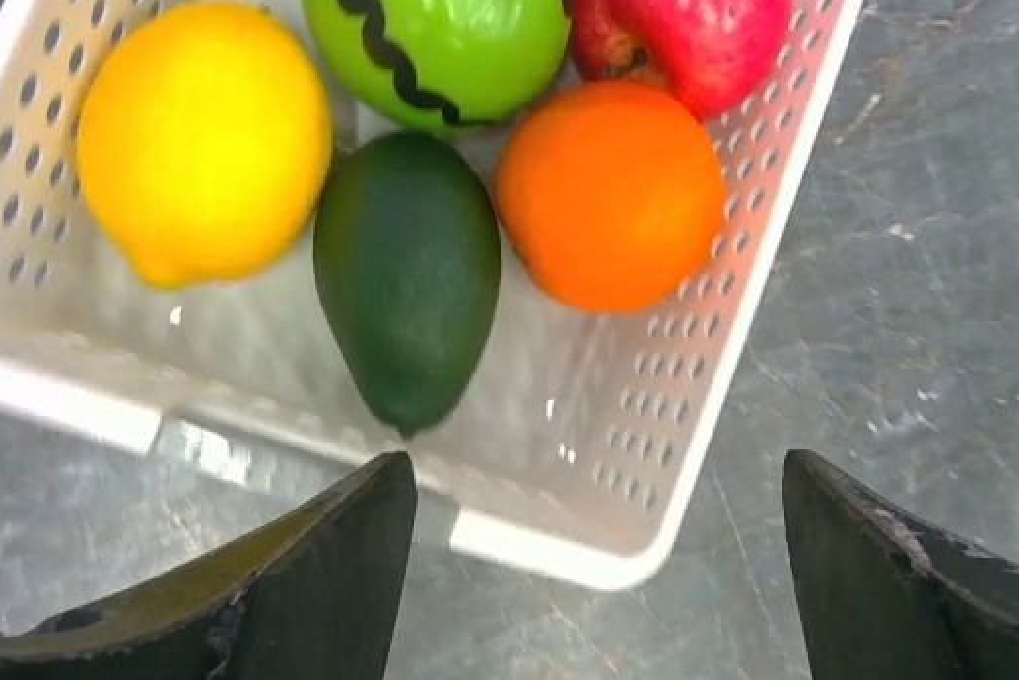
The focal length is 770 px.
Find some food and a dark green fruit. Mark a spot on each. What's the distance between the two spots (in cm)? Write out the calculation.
Food: at (203, 150), depth ≈ 21.0 cm
Dark green fruit: at (405, 225), depth ≈ 23.7 cm
Difference in the image plane ≈ 5.1 cm
Depth difference = 23.7 - 21.0 = 2.7 cm
Total distance = √(difference in the image plane² + depth difference²) = √(5.1² + 2.7²) = 5.8 cm
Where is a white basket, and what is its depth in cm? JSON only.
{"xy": [566, 458], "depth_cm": 30.5}
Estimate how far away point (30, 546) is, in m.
0.254
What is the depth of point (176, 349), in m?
0.263
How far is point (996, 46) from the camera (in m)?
0.370
